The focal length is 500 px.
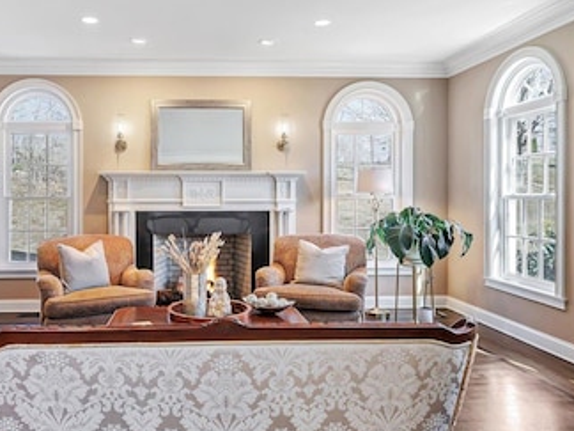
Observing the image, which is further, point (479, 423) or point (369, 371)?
point (479, 423)

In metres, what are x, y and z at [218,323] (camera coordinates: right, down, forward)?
(-0.23, 0.35, 1.61)

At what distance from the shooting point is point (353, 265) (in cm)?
493

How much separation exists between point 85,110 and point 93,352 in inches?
174

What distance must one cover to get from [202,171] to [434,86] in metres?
2.84

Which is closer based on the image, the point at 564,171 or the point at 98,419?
the point at 98,419

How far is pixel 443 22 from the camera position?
4.55m

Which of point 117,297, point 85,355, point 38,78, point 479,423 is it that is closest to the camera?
point 85,355

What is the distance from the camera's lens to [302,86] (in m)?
5.76

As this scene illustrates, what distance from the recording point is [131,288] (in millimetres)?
4376

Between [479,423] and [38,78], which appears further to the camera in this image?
[38,78]

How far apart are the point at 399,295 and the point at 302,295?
211 cm

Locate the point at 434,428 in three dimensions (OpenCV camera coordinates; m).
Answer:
(0.49, 0.72, 1.83)

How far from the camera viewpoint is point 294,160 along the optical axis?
576 cm

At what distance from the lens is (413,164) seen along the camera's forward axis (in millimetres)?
6014

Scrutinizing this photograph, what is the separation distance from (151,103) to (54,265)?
211 cm

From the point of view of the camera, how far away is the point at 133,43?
4.69 meters

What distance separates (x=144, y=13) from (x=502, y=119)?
3502 mm

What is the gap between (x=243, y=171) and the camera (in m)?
5.56

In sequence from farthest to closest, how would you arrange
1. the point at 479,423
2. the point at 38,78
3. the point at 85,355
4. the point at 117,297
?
1. the point at 38,78
2. the point at 117,297
3. the point at 479,423
4. the point at 85,355

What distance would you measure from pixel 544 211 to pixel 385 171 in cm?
138

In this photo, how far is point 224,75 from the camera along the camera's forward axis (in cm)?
556

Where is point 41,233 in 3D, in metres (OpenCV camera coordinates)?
(-2.76, 0.20, 5.31)
